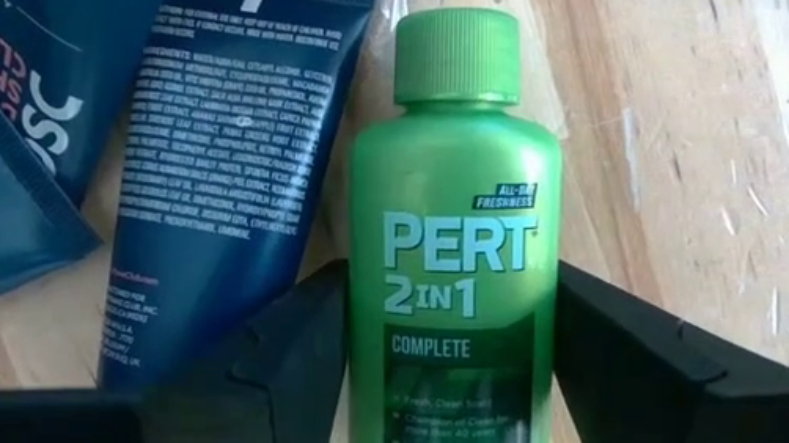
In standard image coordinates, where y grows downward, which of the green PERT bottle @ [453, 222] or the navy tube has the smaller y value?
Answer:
The navy tube.
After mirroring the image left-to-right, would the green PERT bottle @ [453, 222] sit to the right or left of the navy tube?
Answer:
Left.
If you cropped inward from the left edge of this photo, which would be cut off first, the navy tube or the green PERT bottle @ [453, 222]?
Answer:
The navy tube.
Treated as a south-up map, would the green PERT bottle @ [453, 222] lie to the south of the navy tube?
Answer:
No.
